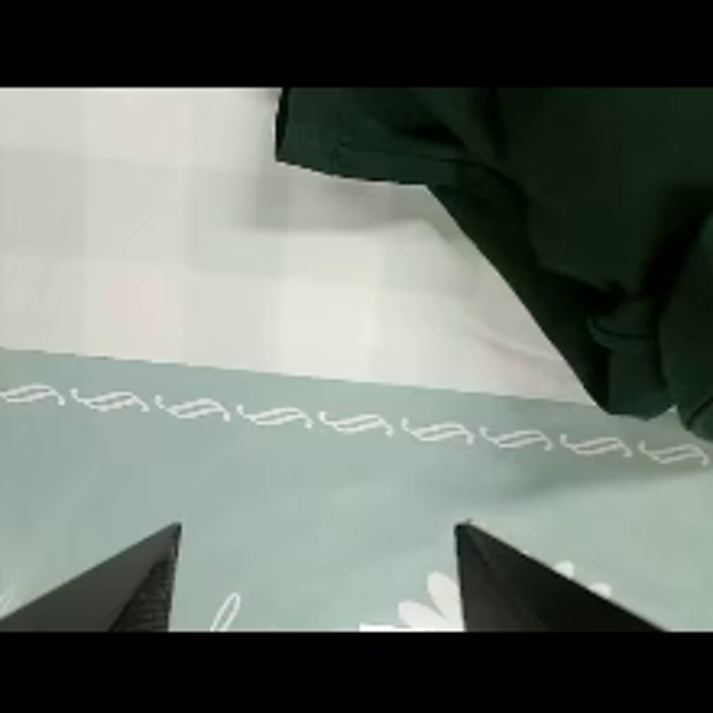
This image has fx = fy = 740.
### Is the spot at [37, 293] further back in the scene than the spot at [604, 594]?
No

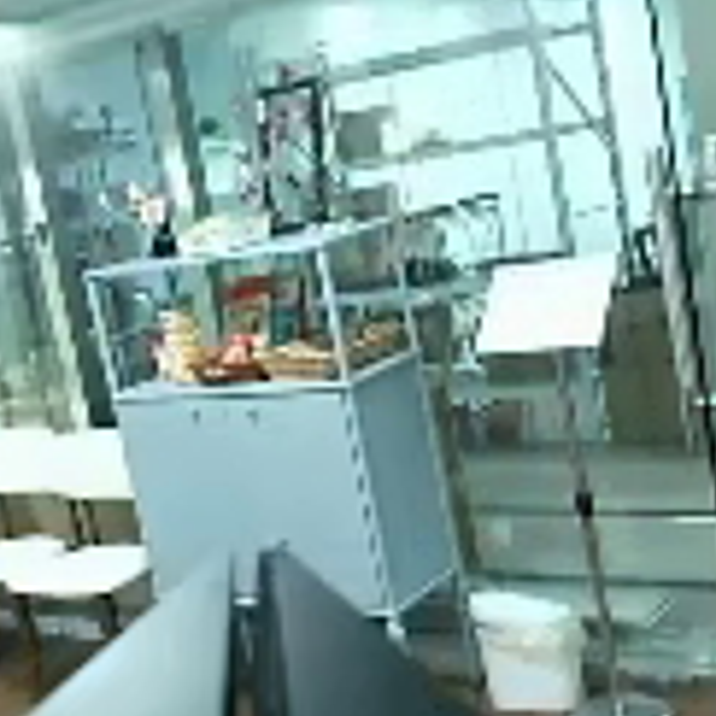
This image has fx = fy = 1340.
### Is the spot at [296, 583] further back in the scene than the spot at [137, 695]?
Yes

